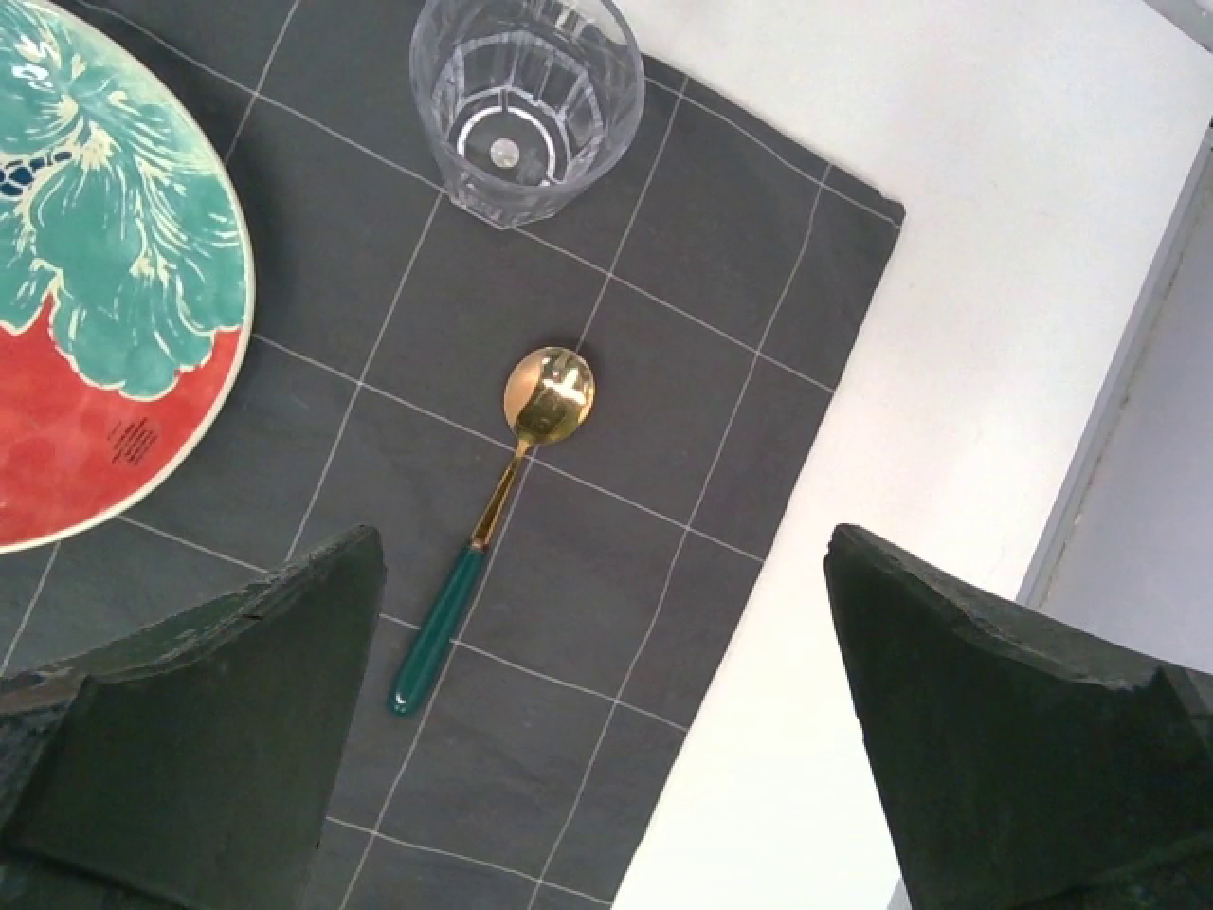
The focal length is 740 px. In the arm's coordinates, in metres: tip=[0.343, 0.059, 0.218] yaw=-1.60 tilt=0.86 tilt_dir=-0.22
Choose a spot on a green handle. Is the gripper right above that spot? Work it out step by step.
Green handle: pixel (427, 655)
Going straight down, the gripper lands at: (511, 467)
Offset right in the picture ~ -0.040 m
Offset up in the picture ~ -0.086 m
Picture right, in the arm's axes = (cos(yaw), sin(yaw)) = (cos(-1.60), sin(-1.60)) = (-0.029, -1.000)
Picture up, in the arm's axes = (-sin(yaw), cos(yaw)) = (1.000, -0.029)
Move = offset right * picture right + offset up * picture up = -0.040 * (-0.029, -1.000) + (-0.086) * (1.000, -0.029) = (-0.085, 0.042) m
New position = tip + move = (0.343, 0.059) + (-0.085, 0.042) = (0.258, 0.101) m
Length of the move = sqrt((-0.085)**2 + 0.042**2) = 0.095 m
Lined up (within 0.02 m)? 0.095 >= 0.02, so no
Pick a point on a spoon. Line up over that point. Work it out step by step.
Spoon: pixel (550, 389)
Going straight down, the gripper lands at: (511, 467)
Offset right in the picture ~ 0.016 m
Offset up in the picture ~ 0.036 m
Picture right, in the arm's axes = (cos(yaw), sin(yaw)) = (cos(-1.60), sin(-1.60)) = (-0.029, -1.000)
Picture up, in the arm's axes = (-sin(yaw), cos(yaw)) = (1.000, -0.029)
Move = offset right * picture right + offset up * picture up = 0.016 * (-0.029, -1.000) + 0.036 * (1.000, -0.029) = (0.036, -0.017) m
New position = tip + move = (0.343, 0.059) + (0.036, -0.017) = (0.379, 0.042) m
Length of the move = sqrt(0.036**2 + (-0.017)**2) = 0.040 m
Already lined up (within 0.02 m)? 0.040 >= 0.02, so no
